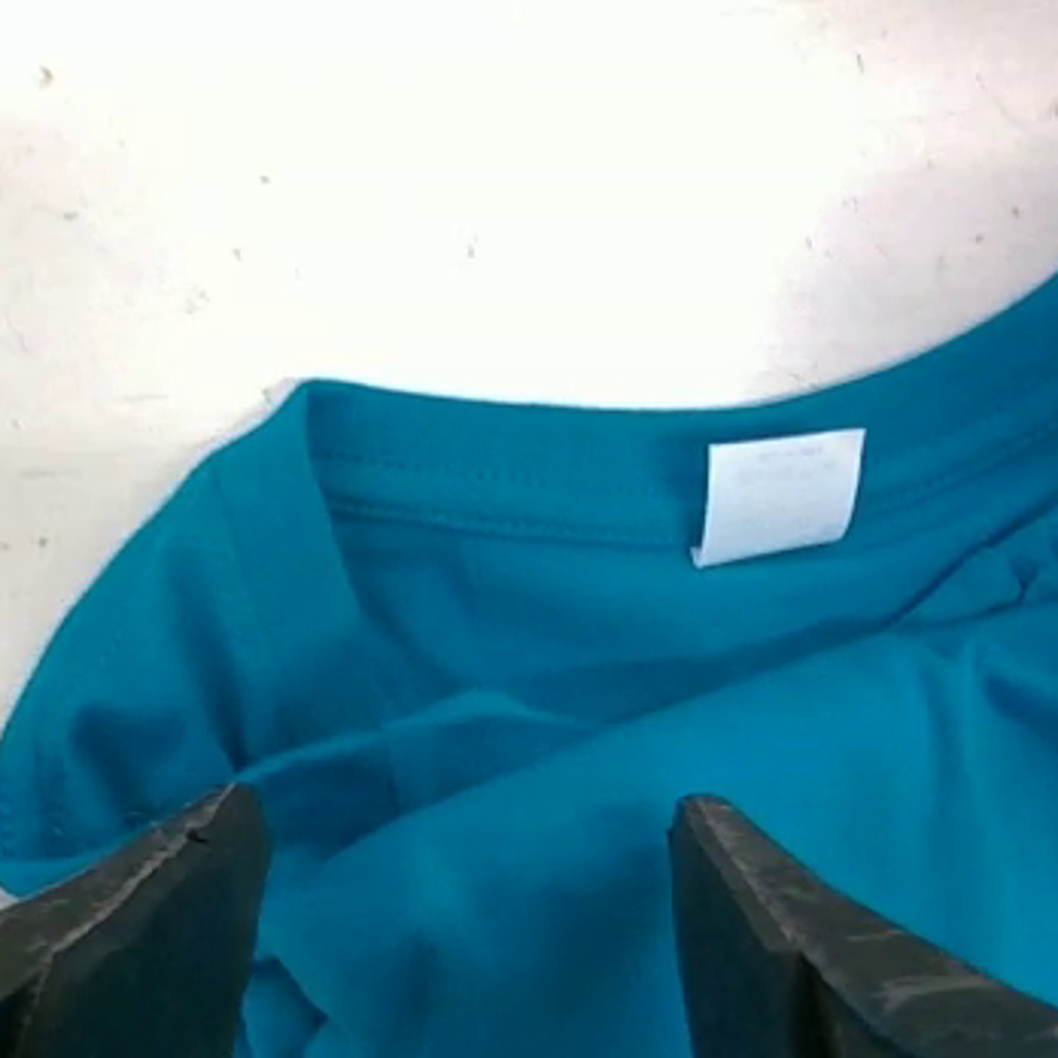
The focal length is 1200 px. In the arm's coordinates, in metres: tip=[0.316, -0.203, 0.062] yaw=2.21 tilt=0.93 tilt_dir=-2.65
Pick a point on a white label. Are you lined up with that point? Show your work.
White label: pixel (785, 490)
Where the gripper would land, going straight down: (443, 811)
Error right in the picture ≈ 0.057 m
Error up in the picture ≈ 0.050 m
Picture right, in the arm's axes = (cos(yaw), sin(yaw)) = (cos(2.21), sin(2.21)) = (-0.597, 0.803)
Picture up, in the arm's axes = (-sin(yaw), cos(yaw)) = (-0.803, -0.597)
Move = error right · picture right + error up · picture up = 0.057 · (-0.597, 0.803) + 0.050 · (-0.803, -0.597) = (-0.074, 0.016) m
Goal = tip + move = (0.316, -0.203) + (-0.074, 0.016) = (0.242, -0.187) m
Length of the move = √((-0.074)² + 0.016²) = 0.076 m
Lined up (within 0.02 m)? 0.076 ≥ 0.02, so no
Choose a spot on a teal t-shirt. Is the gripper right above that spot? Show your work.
Teal t-shirt: pixel (1029, 706)
Where the gripper would land, going straight down: (443, 811)
Error right in the picture ≈ 0.093 m
Error up in the picture ≈ 0.014 m
Picture right, in the arm's axes = (cos(yaw), sin(yaw)) = (cos(2.21), sin(2.21)) = (-0.597, 0.803)
Picture up, in the arm's axes = (-sin(yaw), cos(yaw)) = (-0.803, -0.597)
Move = error right · picture right + error up · picture up = 0.093 · (-0.597, 0.803) + 0.014 · (-0.803, -0.597) = (-0.067, 0.066) m
Goal = tip + move = (0.316, -0.203) + (-0.067, 0.066) = (0.249, -0.137) m
Length of the move = √((-0.067)² + 0.066²) = 0.094 m
Lined up (within 0.02 m)? 0.094 ≥ 0.02, so no
